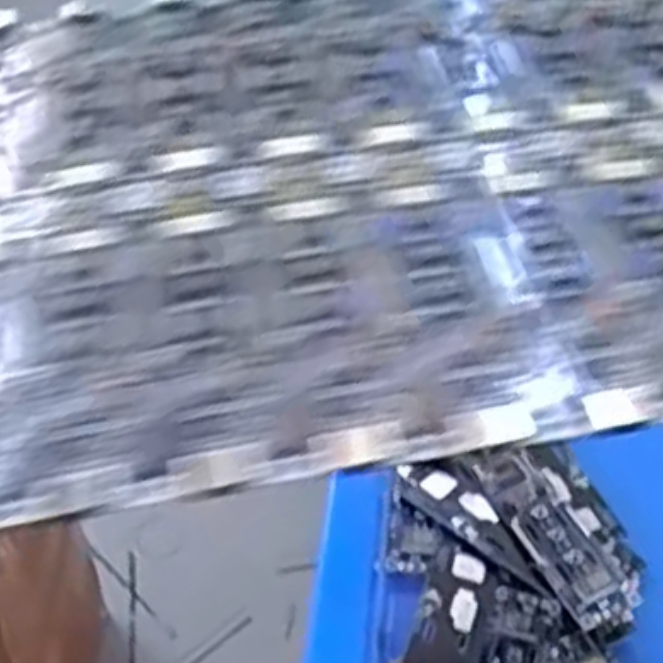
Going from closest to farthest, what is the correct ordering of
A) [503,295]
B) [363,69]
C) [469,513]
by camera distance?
[503,295], [363,69], [469,513]

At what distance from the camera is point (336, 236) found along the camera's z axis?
0.242 meters

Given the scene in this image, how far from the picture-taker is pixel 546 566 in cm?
38.8

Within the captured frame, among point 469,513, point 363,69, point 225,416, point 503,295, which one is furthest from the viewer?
point 469,513

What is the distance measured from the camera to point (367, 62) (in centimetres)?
29.4

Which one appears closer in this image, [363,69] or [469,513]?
[363,69]

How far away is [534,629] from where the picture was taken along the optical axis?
0.374m

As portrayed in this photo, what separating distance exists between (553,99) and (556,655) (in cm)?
18.8

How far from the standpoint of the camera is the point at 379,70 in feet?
0.954

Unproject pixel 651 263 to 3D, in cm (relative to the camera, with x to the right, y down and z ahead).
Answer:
(6.4, -1.4, 22.8)

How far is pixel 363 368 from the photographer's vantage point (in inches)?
8.34

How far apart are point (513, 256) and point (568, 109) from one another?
5.7cm

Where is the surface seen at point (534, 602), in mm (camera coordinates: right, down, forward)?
(70, 93, 380)

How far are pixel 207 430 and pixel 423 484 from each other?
0.755 feet

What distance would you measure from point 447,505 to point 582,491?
5.2 centimetres

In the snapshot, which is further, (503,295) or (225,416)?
(503,295)

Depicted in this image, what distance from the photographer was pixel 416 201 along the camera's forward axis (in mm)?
249

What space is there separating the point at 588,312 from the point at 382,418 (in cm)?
4.8

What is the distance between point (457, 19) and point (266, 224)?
0.096m

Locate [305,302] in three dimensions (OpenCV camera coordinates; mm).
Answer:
(-5, -5, 226)

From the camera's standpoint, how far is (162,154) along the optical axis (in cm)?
26.7

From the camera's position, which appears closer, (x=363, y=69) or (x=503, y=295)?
(x=503, y=295)

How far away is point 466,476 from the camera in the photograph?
0.424 m
